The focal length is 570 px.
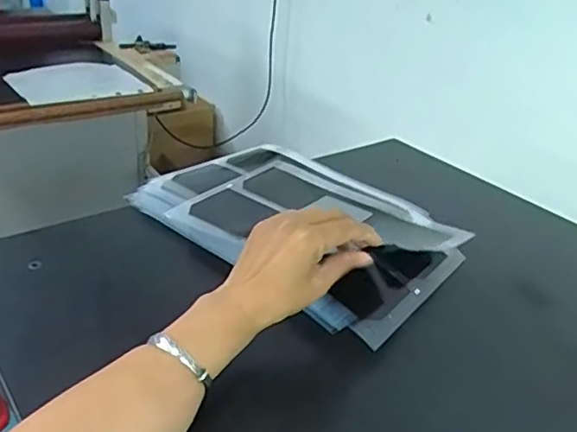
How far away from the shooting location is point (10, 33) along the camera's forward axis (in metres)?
1.320

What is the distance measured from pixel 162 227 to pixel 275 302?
9.38 inches

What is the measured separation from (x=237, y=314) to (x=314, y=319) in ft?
0.382

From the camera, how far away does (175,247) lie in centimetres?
63.8

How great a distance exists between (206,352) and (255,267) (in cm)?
7.4

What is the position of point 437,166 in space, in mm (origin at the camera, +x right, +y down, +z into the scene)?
(251, -84, 960)

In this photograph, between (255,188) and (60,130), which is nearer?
(255,188)

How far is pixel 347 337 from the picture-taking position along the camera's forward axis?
53.1 cm

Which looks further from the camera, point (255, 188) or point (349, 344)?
point (255, 188)

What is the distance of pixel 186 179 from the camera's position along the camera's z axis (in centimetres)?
70.7

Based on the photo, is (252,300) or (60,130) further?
(60,130)

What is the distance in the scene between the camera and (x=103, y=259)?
0.593 m

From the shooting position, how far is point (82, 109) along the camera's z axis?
3.697 feet

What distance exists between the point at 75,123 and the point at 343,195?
27.28 inches

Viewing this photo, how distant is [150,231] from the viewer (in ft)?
2.058

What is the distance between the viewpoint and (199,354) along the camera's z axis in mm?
419

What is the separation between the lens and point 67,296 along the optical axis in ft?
1.865

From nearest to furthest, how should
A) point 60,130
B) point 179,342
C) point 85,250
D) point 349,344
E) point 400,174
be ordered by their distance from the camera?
point 179,342 → point 349,344 → point 85,250 → point 400,174 → point 60,130

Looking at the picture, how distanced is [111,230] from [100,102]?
59.6 cm

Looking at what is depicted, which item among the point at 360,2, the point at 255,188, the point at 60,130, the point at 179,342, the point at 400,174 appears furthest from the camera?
the point at 360,2

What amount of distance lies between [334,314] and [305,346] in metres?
0.049

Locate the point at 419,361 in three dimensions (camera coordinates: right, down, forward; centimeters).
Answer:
(11.8, 13.2, 51.4)

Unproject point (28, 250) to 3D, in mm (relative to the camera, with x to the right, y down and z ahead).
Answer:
(-260, 34, 570)
